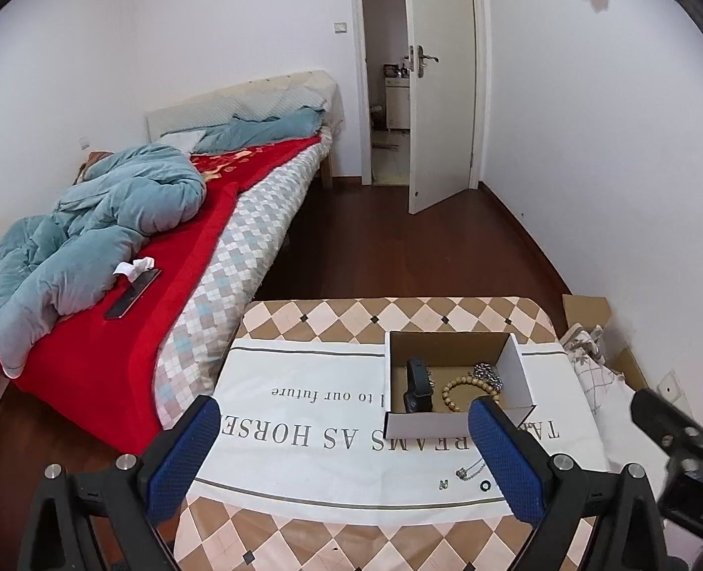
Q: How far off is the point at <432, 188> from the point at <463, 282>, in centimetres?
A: 84.9 centimetres.
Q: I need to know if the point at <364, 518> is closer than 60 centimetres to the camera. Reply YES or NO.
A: YES.
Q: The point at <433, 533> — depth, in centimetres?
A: 23.8 centimetres.
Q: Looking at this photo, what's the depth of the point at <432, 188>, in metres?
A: 1.883 metres.
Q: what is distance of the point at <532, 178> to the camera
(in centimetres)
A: 140.2 centimetres.
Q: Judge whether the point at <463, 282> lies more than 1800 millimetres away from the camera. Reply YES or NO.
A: NO.
